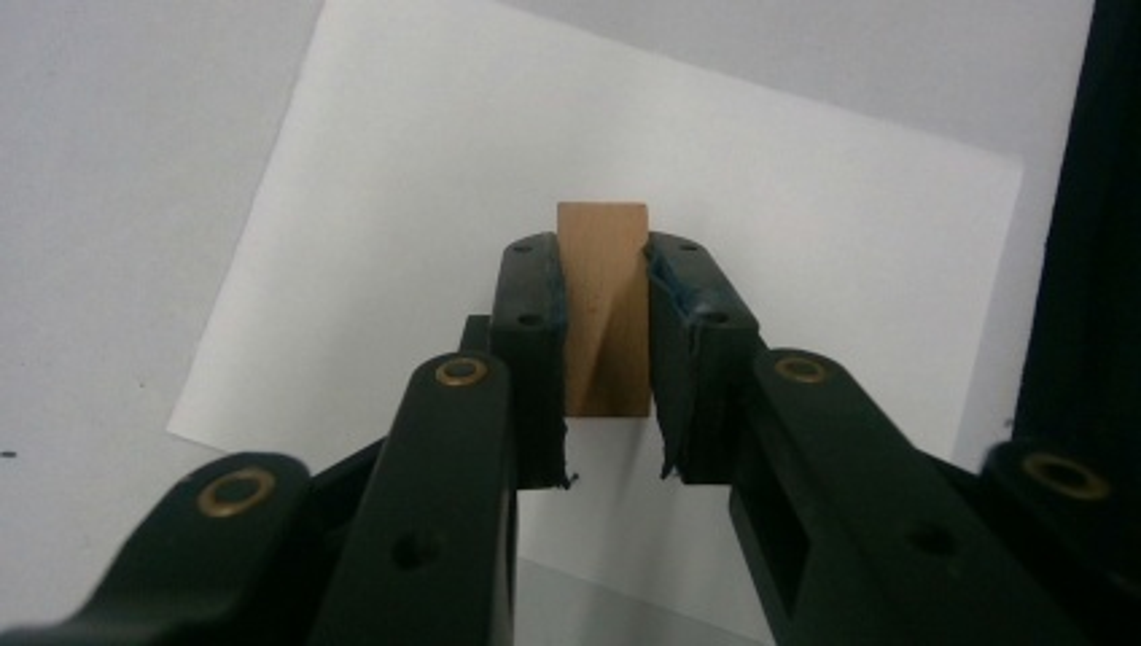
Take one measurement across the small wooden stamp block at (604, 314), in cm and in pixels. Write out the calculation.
Actual size ≈ 3.7 cm
Edges: (602, 202), (607, 414)
Size in pixels = √((607 - 602)² + (414 - 202)²) = 212 px
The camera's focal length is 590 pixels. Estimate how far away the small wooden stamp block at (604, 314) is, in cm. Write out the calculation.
Distance from the camera = focal length · actual size / size in pixels = 590 · 3.7 / 212 = 10.3 cm
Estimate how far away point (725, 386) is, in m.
0.082
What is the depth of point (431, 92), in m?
0.124
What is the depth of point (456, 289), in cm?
11.9
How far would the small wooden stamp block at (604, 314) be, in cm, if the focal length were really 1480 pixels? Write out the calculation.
Distance from the camera = focal length · actual size / size in pixels = 1480 · 3.7 / 212 = 25.8 cm
